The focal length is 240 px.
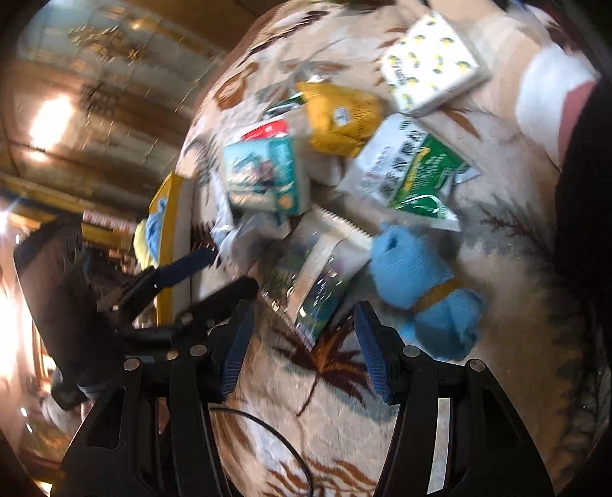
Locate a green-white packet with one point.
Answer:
[413, 176]

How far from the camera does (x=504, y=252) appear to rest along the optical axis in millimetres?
92

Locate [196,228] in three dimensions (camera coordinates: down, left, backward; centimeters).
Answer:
(-3.0, 15.0, -30.6)

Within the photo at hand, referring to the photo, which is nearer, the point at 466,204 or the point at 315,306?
the point at 466,204

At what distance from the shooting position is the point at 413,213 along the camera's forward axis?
115 mm

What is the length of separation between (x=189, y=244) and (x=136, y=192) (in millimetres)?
2159

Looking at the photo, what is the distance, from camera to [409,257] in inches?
3.77

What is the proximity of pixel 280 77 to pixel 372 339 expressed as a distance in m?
0.320

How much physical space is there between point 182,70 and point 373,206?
3.927 feet

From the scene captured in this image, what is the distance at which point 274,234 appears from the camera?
17.8cm

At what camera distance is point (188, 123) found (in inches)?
44.39

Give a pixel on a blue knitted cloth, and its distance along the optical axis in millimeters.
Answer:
(420, 290), 96 millimeters

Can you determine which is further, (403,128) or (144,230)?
(144,230)

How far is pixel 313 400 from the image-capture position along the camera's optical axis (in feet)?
0.484

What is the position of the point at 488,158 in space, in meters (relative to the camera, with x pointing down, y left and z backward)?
(-0.058, -0.116, -0.106)

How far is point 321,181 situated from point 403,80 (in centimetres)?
10.0

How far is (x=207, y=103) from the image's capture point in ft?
1.353

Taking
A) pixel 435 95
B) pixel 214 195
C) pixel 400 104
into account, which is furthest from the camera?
pixel 214 195

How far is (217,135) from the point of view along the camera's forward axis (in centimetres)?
32.6
